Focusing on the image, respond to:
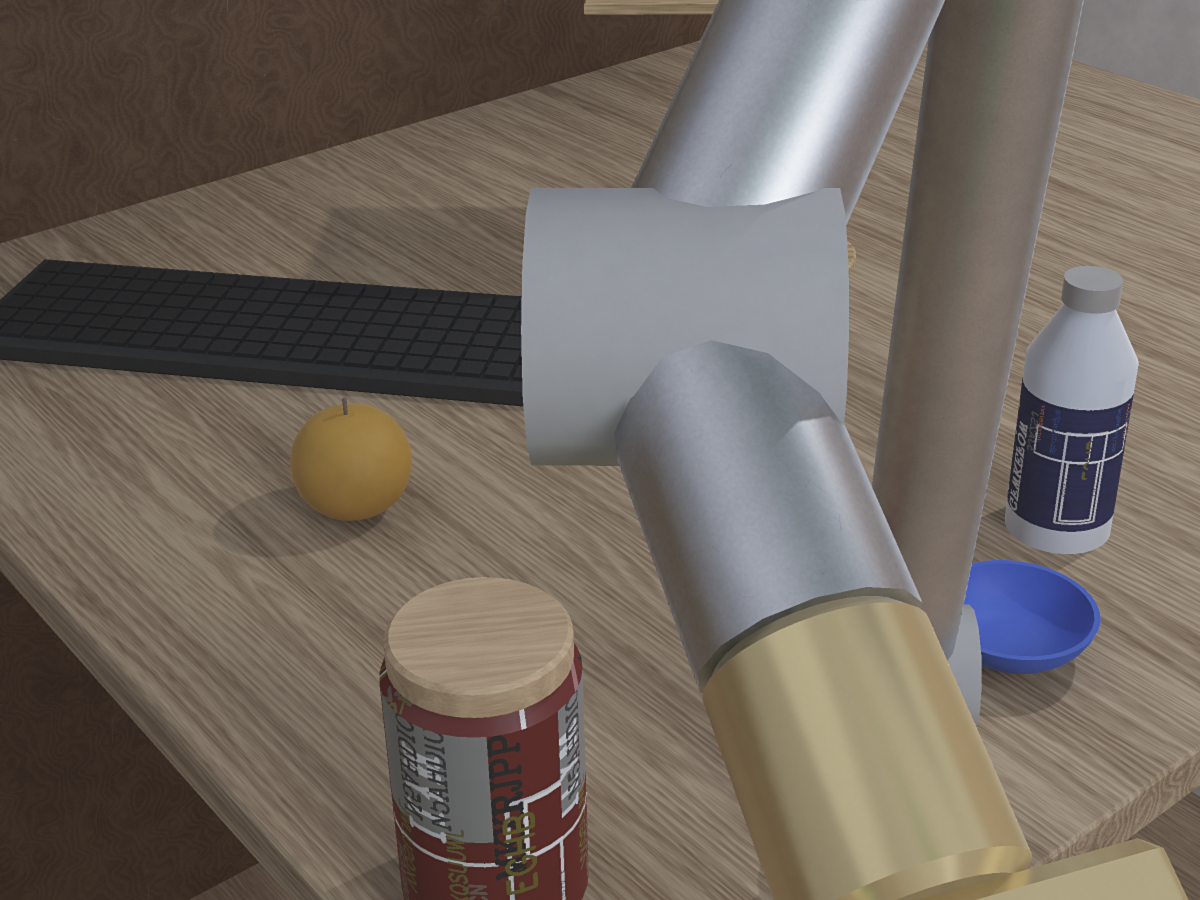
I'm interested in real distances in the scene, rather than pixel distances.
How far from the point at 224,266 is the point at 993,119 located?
2.930ft

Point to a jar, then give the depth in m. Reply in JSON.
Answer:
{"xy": [486, 744], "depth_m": 0.656}

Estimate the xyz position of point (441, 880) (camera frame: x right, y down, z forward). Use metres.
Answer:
(-0.064, 0.175, 0.699)

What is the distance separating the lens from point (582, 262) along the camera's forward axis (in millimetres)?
307

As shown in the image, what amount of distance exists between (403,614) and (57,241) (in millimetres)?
766

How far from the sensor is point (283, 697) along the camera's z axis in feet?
2.83

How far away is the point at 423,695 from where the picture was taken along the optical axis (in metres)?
0.65

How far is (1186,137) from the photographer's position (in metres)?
1.47

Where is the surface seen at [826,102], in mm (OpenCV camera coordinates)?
(42, -65, 321)

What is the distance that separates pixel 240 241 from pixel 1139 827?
815 mm

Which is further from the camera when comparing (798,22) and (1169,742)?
(1169,742)

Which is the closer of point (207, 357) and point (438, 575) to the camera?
point (438, 575)

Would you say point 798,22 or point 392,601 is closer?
point 798,22

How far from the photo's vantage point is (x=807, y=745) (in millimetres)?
269

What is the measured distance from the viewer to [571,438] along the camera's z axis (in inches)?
12.44

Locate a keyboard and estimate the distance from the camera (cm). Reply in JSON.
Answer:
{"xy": [267, 330], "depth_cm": 116.3}

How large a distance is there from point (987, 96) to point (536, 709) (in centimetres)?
29.8

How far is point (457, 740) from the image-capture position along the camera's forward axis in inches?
25.79

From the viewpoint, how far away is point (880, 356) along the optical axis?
115.2cm
